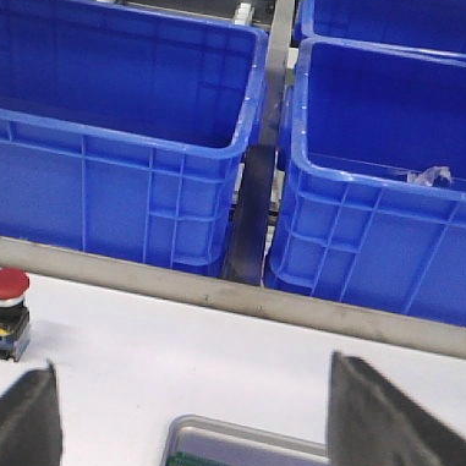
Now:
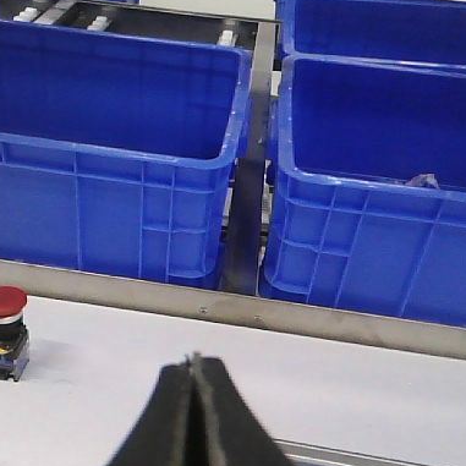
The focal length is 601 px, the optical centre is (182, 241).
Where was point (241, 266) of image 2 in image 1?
[246, 256]
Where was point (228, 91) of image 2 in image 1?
[242, 71]
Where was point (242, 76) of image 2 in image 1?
[258, 59]
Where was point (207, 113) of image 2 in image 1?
[220, 93]
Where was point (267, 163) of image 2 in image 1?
[278, 149]
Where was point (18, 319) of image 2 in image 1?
[20, 302]
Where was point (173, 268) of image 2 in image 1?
[178, 254]
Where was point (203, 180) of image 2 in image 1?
[213, 169]
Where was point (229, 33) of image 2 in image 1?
[246, 6]
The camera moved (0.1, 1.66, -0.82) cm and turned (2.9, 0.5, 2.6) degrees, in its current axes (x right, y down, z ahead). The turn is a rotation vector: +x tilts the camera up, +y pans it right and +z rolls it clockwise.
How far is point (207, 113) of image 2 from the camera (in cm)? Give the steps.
Same point in image 1: (220, 93)
Lens distortion: small
Without the rotation = (220, 93) rotated by (-2.9, -0.5, -2.6) degrees = (208, 124)
Shift in y = 124 - 113 = 11 px
Pixels from centre = 124 - 241 = -117 px
Depth = (focal length * move down - pixels from centre * move ahead) / shift = (601 * 1.66 - (-117) * (-0.82)) / 11 = (997.66 - 95.94) / 11 = 901.72 / 11 = 82.0 cm
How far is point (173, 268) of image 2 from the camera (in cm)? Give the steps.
Same point in image 1: (178, 254)
Lens distortion: small
Without the rotation = (178, 254) rotated by (-2.9, -0.5, -2.6) degrees = (174, 285)
Shift in y = 285 - 268 = 17 px
Pixels from centre = 285 - 241 = 44 px
Depth = (focal length * move down - pixels from centre * move ahead) / shift = (601 * 1.66 - 44 * (-0.82)) / 17 = (997.66 - (-36.08)) / 17 = 1033.74 / 17 = 60.8 cm
